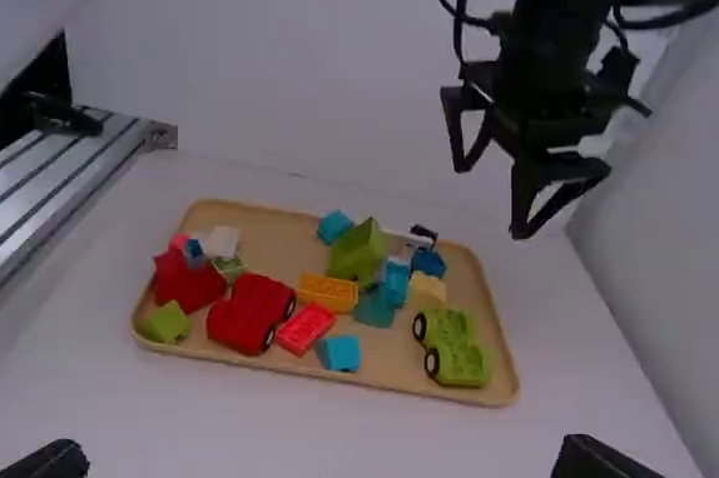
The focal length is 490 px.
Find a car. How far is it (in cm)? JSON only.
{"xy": [244, 319], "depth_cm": 45.7}
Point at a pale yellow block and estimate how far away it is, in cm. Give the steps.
Location: (427, 290)
Edges: (408, 289), (446, 292)
Apparent span = √((446 − 408)² + (292 − 289)²) = 38 px
Physical span ≈ 4.3 cm
Distance = focal length × physical span / apparent span = 490 × 4.3 / 38 = 55.4 cm
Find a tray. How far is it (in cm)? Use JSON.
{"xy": [281, 247], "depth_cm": 59.8}
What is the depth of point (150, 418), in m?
0.39
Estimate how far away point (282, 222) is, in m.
0.64
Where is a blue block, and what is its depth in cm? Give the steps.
Location: (338, 353)
Edges: (317, 353), (360, 353)
Apparent span = 360 − 317 = 43 px
Physical span ≈ 4.0 cm
Distance = focal length × physical span / apparent span = 490 × 4.0 / 43 = 45.6 cm
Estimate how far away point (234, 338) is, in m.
0.45
